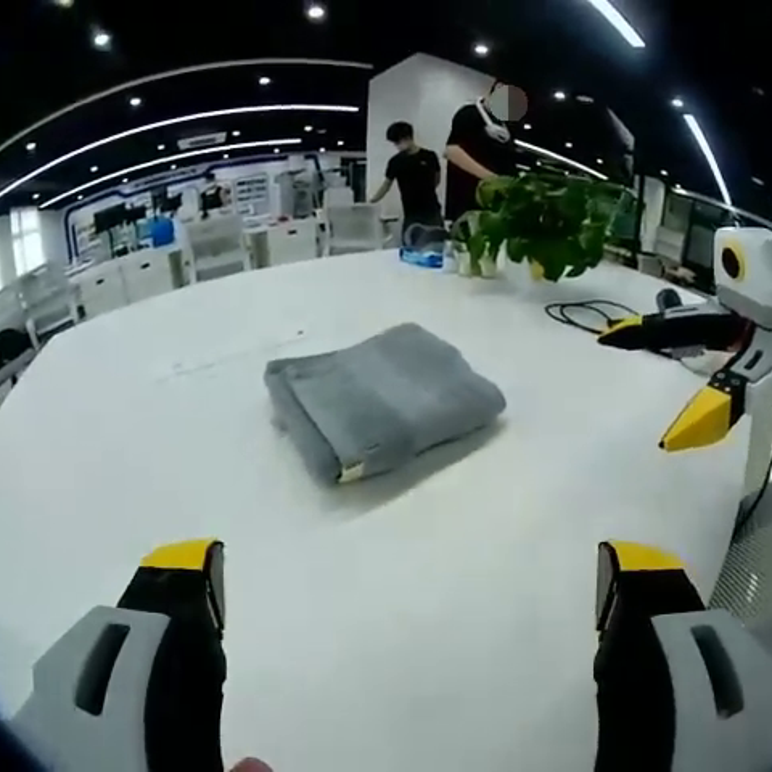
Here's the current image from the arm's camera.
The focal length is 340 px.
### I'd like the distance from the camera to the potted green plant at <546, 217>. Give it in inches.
About 25 in.

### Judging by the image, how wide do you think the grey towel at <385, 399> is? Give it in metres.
My estimate is 0.19 m.

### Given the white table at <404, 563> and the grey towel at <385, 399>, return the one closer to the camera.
The white table sits closer.

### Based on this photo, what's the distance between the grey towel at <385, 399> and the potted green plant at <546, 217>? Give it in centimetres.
58 cm

